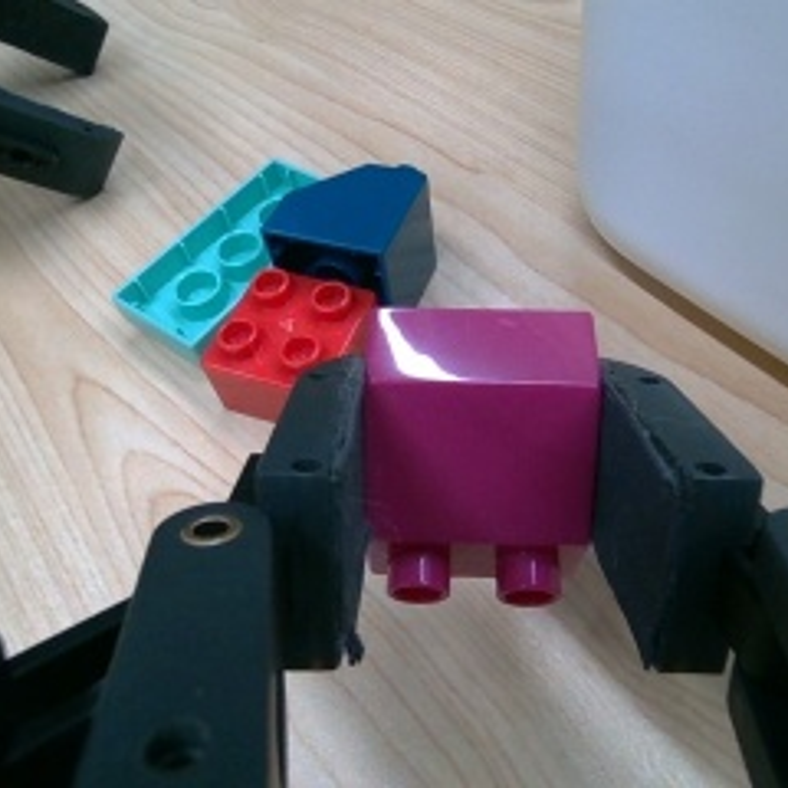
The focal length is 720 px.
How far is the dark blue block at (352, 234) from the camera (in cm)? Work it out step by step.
Real span ~ 4.1 cm
Edges: (264, 234), (431, 234)
Apparent span = 431 - 264 = 167 px
Distance from the camera = focal length * real span / apparent span = 720 * 4.1 / 167 = 17.7 cm
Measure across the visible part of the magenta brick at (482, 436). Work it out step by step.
Real span ~ 4.1 cm
Edges: (482, 310), (482, 576)
Apparent span = 576 - 310 = 266 px
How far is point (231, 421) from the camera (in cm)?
17.5
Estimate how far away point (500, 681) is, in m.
0.134
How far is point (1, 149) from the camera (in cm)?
20.3
